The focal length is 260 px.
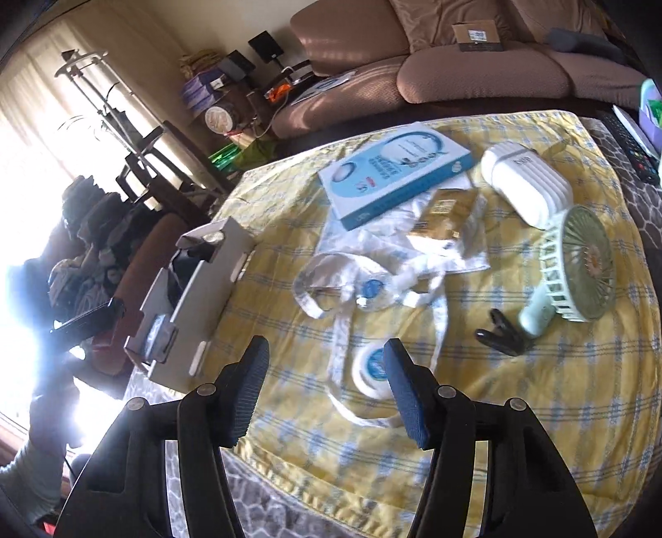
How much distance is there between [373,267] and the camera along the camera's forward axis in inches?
9.45

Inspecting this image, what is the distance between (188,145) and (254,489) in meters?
1.478

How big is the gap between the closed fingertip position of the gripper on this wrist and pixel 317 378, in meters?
0.097

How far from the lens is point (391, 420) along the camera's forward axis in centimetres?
15.0

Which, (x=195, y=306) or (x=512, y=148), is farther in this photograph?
(x=195, y=306)

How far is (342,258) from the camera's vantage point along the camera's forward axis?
26.9 cm

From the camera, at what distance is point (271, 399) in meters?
0.216

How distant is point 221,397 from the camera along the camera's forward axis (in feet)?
0.234

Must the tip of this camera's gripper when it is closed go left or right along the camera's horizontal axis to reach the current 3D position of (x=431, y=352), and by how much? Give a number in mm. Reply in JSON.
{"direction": "right", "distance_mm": 80}

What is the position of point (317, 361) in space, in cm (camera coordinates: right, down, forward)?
(-0.7, 7.8, 22.1)

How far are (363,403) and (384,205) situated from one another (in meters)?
0.211

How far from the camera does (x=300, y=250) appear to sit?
0.317m

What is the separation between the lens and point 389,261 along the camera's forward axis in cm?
24.1

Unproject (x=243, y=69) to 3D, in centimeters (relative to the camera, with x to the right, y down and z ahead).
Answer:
(-54.7, -138.1, 123.3)

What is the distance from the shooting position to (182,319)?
27.8cm

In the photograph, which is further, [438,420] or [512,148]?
[512,148]

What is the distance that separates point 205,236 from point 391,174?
339 mm

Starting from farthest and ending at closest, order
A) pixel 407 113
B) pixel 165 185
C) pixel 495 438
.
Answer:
pixel 165 185, pixel 407 113, pixel 495 438

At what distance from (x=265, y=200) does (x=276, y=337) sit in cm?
30.3

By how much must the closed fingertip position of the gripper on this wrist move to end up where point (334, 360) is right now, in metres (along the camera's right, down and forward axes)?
(0.007, 0.037, 0.082)

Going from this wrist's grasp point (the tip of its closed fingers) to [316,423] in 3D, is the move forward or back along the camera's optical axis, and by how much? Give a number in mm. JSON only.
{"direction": "forward", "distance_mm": 53}

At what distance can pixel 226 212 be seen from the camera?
542 mm

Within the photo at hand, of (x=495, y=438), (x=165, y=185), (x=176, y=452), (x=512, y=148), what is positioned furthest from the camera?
(x=165, y=185)

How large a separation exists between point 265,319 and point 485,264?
0.759 feet

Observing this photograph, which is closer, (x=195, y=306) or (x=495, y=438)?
(x=495, y=438)

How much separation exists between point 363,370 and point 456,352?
0.236 ft

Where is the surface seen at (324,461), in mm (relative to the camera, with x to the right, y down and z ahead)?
(-1, 145, 161)
